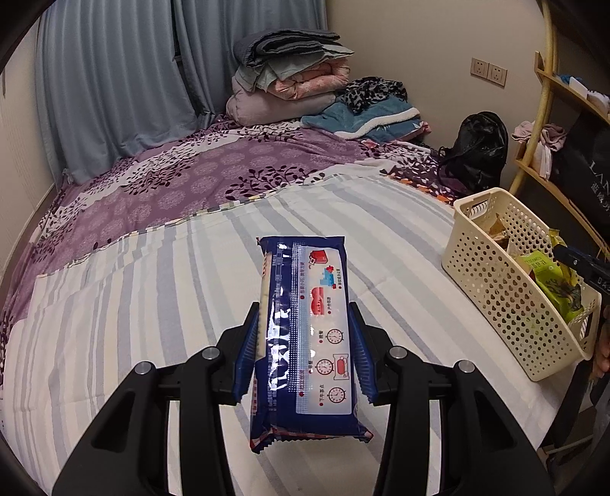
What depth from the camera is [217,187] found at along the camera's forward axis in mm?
676

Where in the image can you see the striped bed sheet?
(152,305)

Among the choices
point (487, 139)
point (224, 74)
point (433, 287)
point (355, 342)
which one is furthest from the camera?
point (224, 74)

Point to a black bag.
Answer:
(480, 149)

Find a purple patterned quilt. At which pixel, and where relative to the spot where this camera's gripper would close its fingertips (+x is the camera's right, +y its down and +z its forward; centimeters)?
(214, 171), offset (-31.0, -30.9, 62.1)

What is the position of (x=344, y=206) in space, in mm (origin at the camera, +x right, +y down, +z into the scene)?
(84, -87, 454)

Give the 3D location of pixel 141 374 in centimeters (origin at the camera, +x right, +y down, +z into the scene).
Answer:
(-5.7, 4.4, 5.9)

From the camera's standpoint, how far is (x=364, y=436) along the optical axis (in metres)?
0.07

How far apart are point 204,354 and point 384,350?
67 millimetres

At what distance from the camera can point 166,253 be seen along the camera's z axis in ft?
1.27

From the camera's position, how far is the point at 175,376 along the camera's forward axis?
2.66 inches

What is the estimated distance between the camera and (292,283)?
0.377 ft

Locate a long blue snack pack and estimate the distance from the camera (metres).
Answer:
(305, 336), 0.099 metres

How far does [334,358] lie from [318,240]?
6.5 cm

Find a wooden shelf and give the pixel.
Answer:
(541, 127)

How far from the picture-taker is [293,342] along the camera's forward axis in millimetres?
97

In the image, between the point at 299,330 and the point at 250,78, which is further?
the point at 250,78

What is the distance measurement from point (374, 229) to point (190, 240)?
0.34 metres

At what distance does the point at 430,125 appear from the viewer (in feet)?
3.04

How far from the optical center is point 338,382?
88 mm

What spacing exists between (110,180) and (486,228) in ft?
4.51

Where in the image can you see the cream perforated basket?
[507,289]

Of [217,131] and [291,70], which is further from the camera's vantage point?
[217,131]
